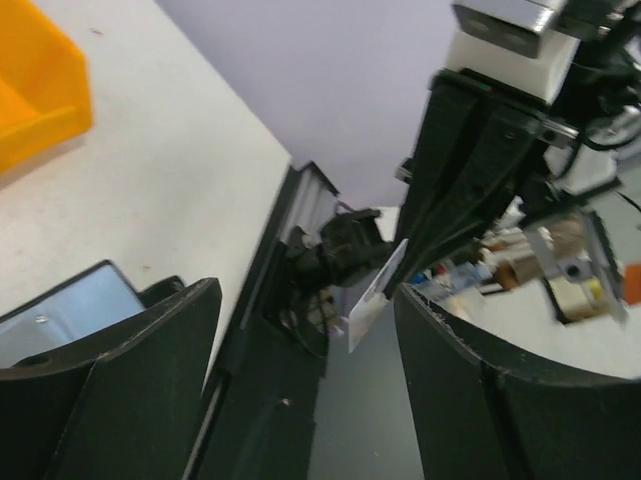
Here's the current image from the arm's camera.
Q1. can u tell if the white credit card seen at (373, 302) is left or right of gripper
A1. Right.

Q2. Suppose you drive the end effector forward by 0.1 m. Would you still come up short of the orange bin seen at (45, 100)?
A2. Yes.

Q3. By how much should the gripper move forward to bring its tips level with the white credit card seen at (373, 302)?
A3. 0.042 m.

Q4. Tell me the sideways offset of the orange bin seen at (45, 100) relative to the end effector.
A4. Left by 0.246 m.

